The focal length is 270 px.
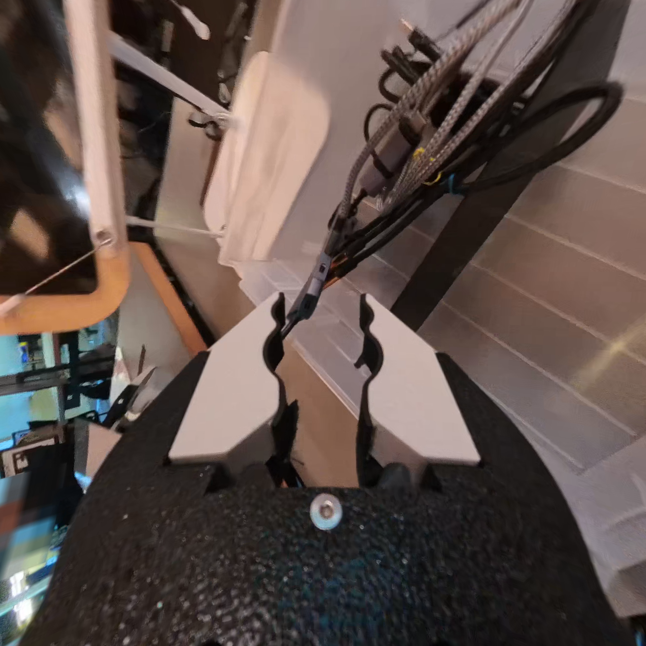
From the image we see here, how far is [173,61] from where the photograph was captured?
383mm

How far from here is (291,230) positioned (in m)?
0.31

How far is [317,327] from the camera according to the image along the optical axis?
0.650 ft

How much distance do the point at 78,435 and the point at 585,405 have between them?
21.13 inches

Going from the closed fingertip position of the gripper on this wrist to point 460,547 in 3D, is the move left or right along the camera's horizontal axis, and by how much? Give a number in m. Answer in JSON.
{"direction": "right", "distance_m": 0.023}

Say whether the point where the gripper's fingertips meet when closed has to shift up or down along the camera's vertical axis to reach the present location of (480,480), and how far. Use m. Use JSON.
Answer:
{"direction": "down", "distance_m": 0.050}

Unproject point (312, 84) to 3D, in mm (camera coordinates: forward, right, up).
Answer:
(270, -11, 237)

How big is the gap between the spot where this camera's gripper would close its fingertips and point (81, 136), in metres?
0.23

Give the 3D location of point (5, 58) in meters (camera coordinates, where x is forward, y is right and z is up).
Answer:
(0.183, -0.214, 0.178)

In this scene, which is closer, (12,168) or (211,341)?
(12,168)

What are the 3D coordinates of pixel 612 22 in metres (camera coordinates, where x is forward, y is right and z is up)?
(0.105, 0.112, 0.117)

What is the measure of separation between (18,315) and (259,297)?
18.5 centimetres

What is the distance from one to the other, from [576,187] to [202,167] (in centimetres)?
45.9

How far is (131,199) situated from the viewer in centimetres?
227.7

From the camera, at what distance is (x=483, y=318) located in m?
0.19

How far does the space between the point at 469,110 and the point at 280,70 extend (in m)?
0.27

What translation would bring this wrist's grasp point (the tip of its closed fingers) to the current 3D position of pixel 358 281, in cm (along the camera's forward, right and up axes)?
(10.7, 3.3, 2.4)

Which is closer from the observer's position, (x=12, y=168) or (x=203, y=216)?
(x=12, y=168)

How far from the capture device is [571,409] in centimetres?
16.7

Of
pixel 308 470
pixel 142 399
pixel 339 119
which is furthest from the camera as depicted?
pixel 142 399

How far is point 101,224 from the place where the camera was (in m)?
0.21

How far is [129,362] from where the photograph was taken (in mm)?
655

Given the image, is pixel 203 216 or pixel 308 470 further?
pixel 203 216

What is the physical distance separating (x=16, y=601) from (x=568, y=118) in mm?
6246

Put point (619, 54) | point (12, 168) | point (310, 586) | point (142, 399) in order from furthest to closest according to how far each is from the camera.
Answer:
point (142, 399), point (12, 168), point (619, 54), point (310, 586)

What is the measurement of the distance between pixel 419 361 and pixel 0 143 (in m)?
0.31

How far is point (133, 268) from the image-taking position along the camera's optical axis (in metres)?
0.55
